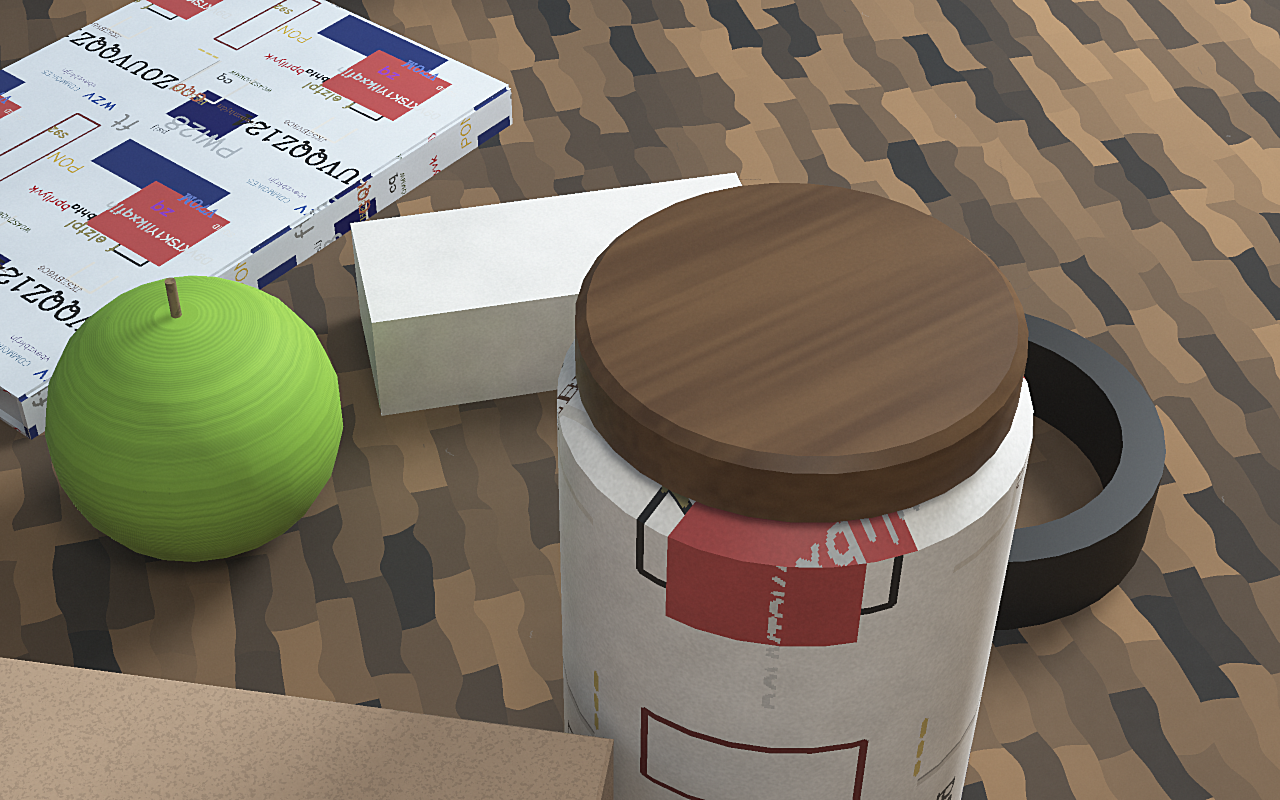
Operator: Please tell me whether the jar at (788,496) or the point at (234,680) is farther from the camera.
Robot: The point at (234,680) is more distant.
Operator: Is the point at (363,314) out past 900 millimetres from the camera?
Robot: no
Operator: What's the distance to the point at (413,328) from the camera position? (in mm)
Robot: 512 millimetres.
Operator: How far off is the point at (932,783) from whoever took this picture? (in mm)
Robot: Somewhere near 377 millimetres.
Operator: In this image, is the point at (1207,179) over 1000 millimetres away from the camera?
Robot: no
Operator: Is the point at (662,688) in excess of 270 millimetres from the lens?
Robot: yes
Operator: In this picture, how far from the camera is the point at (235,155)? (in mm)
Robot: The point at (235,155) sits about 595 millimetres away.
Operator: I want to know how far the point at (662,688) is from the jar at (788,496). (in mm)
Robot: roughly 55 millimetres
